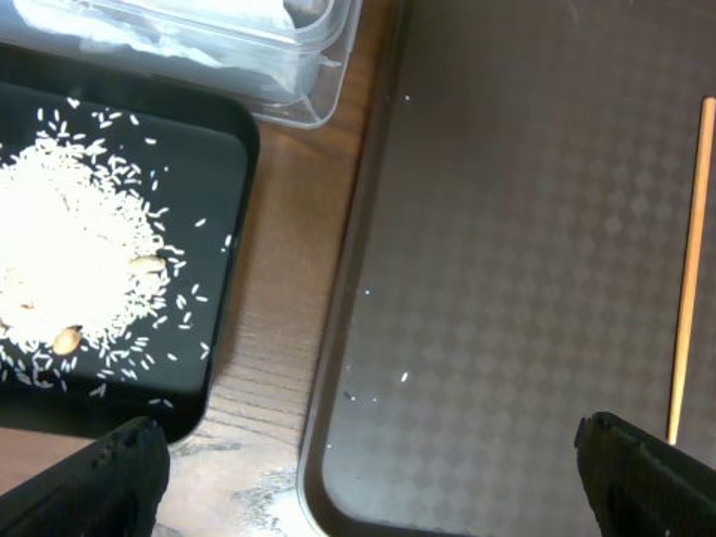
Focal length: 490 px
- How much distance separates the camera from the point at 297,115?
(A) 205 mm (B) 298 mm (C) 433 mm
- (B)
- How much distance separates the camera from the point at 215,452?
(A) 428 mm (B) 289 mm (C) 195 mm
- (B)
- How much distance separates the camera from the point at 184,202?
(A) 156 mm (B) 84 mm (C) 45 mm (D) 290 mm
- (D)
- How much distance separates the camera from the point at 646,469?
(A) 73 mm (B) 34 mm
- (A)
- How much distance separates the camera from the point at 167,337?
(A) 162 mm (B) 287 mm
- (B)
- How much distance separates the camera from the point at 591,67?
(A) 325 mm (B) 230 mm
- (A)
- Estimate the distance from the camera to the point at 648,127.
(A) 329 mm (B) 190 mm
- (A)
